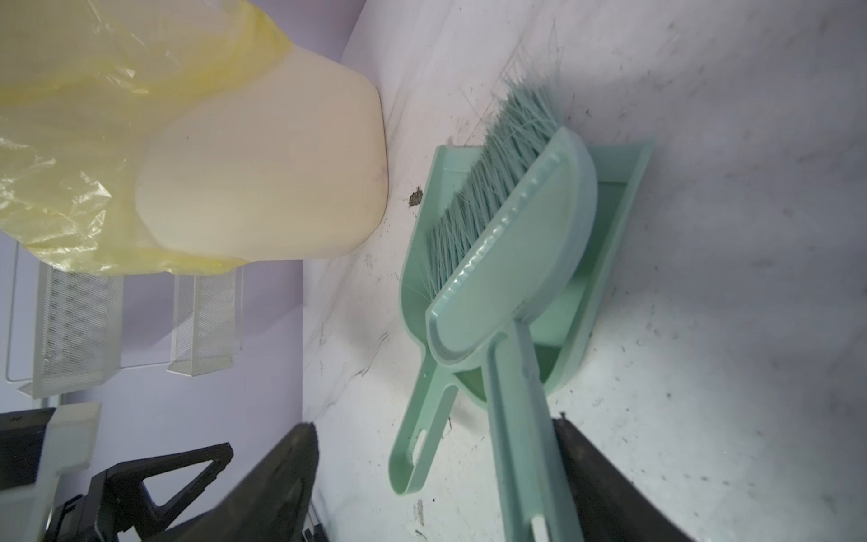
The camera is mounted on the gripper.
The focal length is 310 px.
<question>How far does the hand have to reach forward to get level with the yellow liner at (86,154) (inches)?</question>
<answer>approx. 5.4 inches</answer>
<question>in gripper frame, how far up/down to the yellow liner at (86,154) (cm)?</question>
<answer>5.8 centimetres up</answer>
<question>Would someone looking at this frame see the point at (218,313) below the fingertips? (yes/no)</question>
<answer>no</answer>
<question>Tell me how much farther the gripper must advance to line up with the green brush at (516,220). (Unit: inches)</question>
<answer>approx. 2.7 inches</answer>
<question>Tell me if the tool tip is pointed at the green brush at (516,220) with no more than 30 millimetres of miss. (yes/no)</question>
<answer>no</answer>
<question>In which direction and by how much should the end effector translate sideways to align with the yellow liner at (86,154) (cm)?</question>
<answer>21.0 centimetres left</answer>
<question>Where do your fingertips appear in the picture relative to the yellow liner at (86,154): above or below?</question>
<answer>below</answer>
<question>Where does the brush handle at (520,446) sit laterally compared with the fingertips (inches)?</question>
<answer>1.1 inches right</answer>
